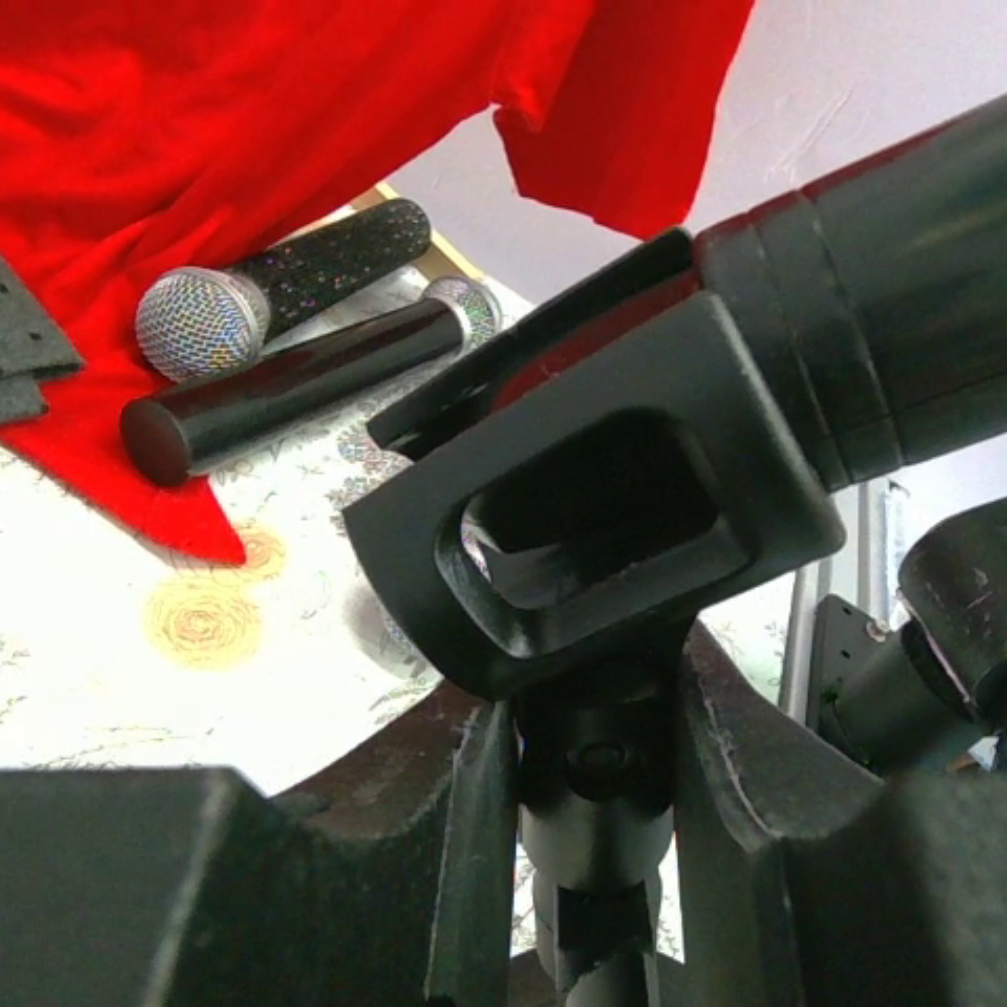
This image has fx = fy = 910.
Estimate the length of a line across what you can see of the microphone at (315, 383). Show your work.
Real span: about 3.3 cm
Endpoints: (298, 340), (325, 408)
Apparent span = sqrt((325 - 298)^2 + (408 - 340)^2) = 73 px
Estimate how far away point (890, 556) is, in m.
0.629
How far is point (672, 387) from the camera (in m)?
0.083
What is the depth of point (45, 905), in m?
0.030
